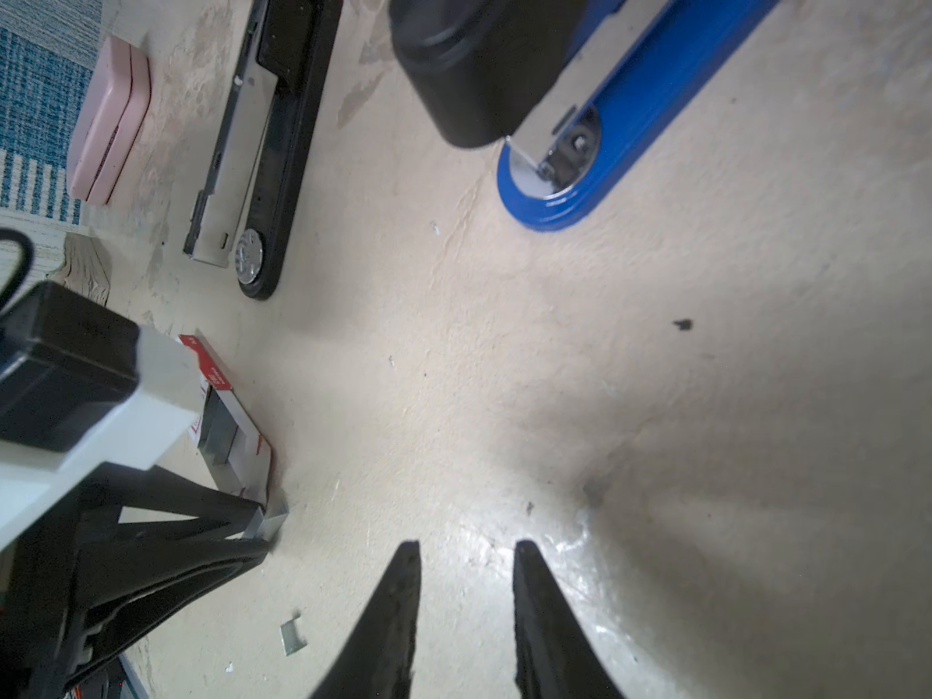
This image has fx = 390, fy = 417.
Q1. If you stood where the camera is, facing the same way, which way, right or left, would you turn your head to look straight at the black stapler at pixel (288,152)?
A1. left

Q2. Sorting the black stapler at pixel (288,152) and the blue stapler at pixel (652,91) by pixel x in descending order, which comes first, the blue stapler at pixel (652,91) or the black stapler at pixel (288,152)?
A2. the blue stapler

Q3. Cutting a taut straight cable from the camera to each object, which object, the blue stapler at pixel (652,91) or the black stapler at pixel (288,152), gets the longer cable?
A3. the black stapler

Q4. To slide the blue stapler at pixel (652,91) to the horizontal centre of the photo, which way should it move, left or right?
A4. left

